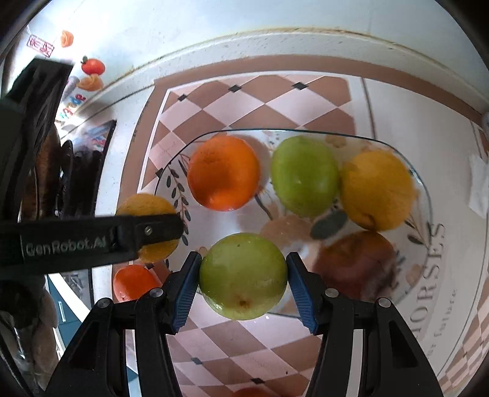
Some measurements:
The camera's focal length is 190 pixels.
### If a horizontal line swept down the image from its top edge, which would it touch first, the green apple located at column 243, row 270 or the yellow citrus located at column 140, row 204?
the yellow citrus

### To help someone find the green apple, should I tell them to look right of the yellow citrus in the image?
yes

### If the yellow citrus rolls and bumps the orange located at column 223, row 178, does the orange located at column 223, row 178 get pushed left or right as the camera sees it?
right

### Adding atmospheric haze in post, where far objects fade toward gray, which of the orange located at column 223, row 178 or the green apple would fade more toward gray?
the orange

